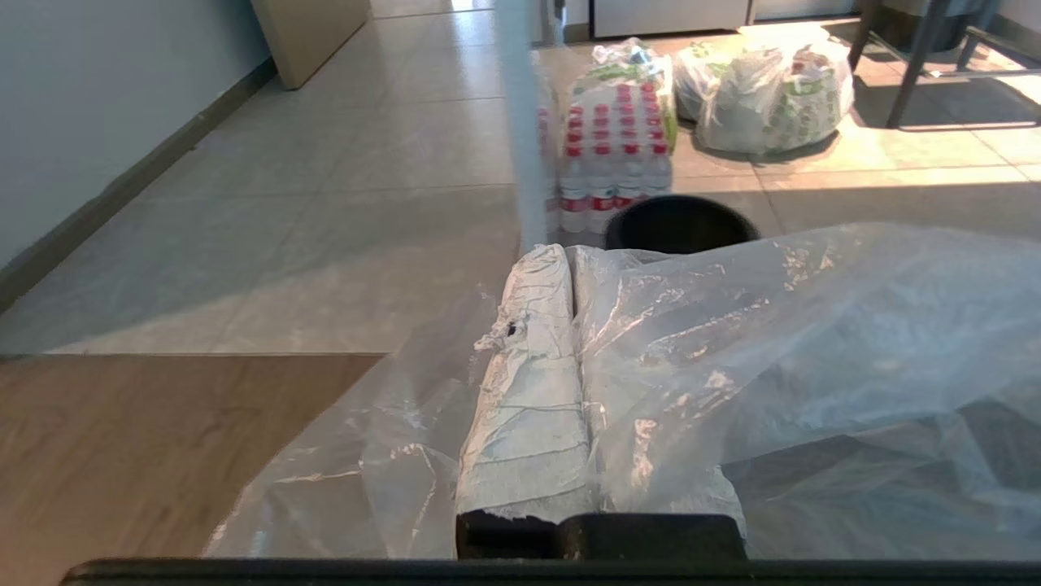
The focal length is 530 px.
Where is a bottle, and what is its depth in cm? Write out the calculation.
Position in the image: (572, 173)
Endpoints: (572, 144), (575, 232)
Apparent size = √((575 - 572)² + (232 - 144)²) = 88 px
Real size ≈ 20.1 cm
Depth = focal length × real size / apparent size = 530 × 20.1 / 88 = 121.1 cm
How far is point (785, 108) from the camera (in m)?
1.336
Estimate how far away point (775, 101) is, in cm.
134.3
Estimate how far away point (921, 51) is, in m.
1.375
